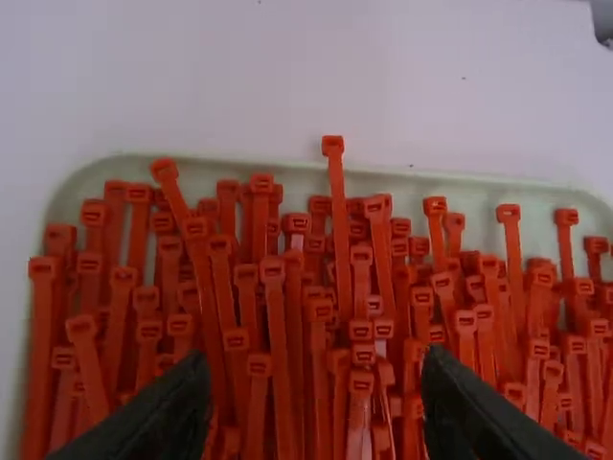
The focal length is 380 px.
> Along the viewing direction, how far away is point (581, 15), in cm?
Seen from the camera, point (581, 15) lies at a depth of 22.3 cm.
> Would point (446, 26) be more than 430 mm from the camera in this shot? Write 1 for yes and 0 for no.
0
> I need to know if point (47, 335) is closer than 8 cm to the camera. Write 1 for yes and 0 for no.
0
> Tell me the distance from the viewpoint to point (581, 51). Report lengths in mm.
Point (581, 51) appears at a camera distance of 217 mm.
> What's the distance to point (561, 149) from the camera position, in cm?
The distance from the camera to point (561, 149) is 20.1 cm.
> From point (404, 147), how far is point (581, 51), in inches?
The distance separating point (404, 147) and point (581, 51) is roughly 5.2 in.
